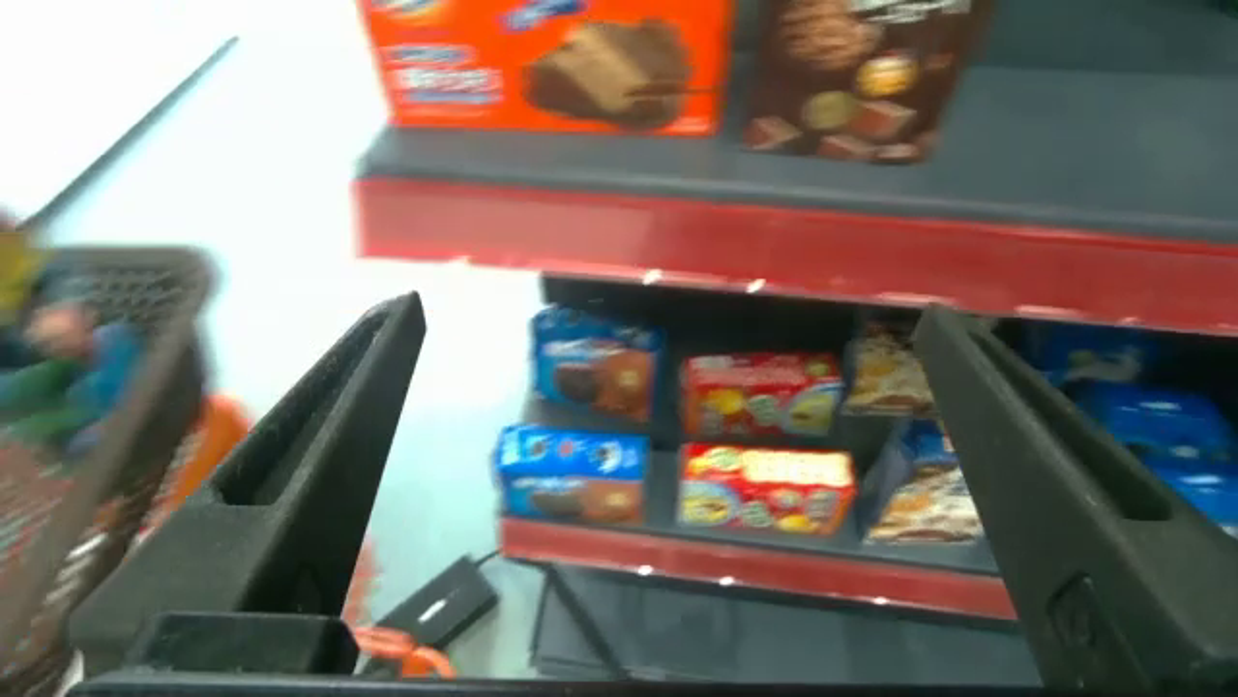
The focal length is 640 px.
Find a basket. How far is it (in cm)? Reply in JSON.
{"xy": [70, 512], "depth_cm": 21.2}
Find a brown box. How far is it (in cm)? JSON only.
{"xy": [861, 59], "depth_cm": 18.3}
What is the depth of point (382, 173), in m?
0.212
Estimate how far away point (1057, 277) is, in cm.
19.6
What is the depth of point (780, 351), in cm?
45.7
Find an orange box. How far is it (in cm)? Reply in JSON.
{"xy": [594, 66], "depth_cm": 20.2}
